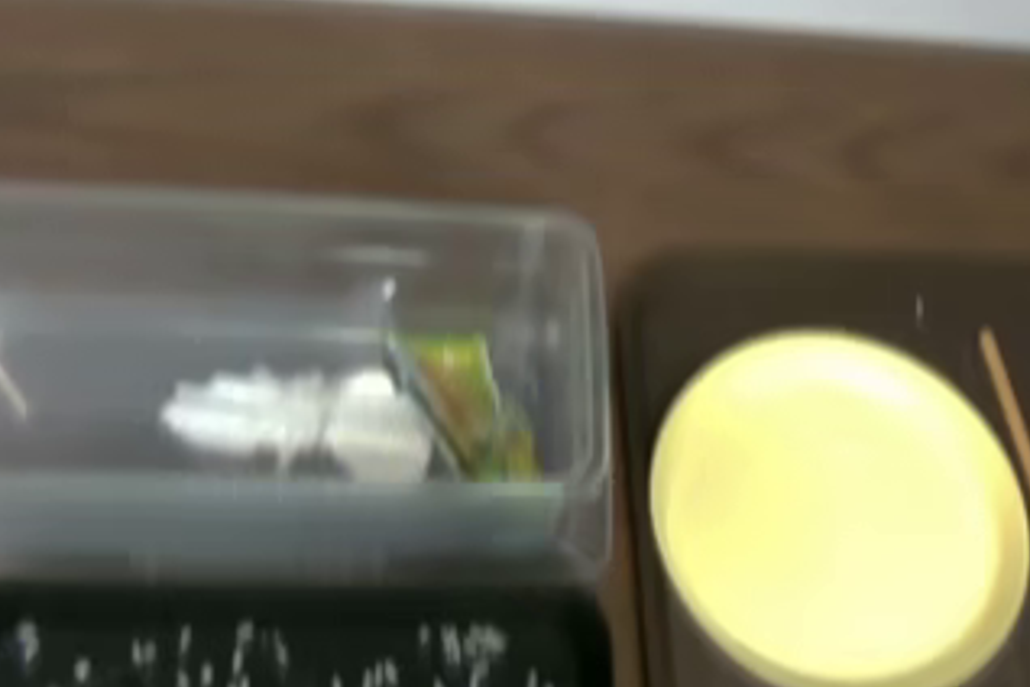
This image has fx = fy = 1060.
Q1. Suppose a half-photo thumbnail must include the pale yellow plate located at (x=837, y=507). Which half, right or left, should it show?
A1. right

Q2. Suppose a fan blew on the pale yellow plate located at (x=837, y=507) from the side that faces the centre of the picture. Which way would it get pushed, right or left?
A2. right

